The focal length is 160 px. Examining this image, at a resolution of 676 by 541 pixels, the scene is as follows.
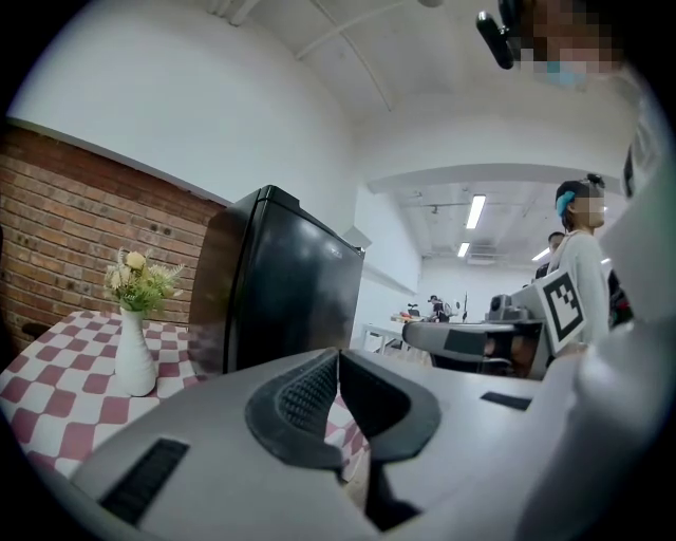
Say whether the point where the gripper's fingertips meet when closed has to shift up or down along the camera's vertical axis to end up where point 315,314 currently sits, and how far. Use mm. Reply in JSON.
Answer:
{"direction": "down", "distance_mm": 51}

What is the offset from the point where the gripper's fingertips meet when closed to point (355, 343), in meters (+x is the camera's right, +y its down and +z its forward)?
(0.214, 0.888, 1.794)

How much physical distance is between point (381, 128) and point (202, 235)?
199.6 cm

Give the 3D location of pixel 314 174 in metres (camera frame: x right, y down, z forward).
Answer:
(-0.189, -0.761, 1.156)

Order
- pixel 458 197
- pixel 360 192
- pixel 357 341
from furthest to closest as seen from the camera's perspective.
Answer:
pixel 458 197, pixel 357 341, pixel 360 192

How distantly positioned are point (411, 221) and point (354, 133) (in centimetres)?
255.4

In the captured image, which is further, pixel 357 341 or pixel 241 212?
pixel 357 341

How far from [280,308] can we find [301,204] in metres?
0.989

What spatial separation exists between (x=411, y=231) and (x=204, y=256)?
423.4cm

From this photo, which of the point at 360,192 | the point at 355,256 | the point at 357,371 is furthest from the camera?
the point at 360,192

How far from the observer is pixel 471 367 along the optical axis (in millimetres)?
118

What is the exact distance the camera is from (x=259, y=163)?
2.613ft

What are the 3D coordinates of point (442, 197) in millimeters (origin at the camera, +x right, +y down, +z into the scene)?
(1975, -1384, 2556)

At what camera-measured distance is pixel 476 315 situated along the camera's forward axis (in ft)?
12.725

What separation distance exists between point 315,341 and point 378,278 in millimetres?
2305

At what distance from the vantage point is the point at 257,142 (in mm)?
756

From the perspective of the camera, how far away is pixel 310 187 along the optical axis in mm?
1135

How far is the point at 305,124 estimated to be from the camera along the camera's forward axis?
1.023 meters

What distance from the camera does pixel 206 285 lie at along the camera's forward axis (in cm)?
32.4

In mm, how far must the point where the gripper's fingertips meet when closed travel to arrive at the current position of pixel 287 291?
208

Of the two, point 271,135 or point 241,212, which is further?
point 271,135

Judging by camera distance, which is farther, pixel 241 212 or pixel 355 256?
pixel 355 256

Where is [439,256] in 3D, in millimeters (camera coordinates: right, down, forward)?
(3407, -456, 4787)

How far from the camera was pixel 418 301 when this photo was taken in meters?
4.983

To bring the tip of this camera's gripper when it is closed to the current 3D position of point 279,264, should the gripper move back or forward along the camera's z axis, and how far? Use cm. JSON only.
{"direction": "forward", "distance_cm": 16.1}

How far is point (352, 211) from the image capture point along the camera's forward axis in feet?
4.237

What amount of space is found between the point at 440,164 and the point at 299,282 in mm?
1467
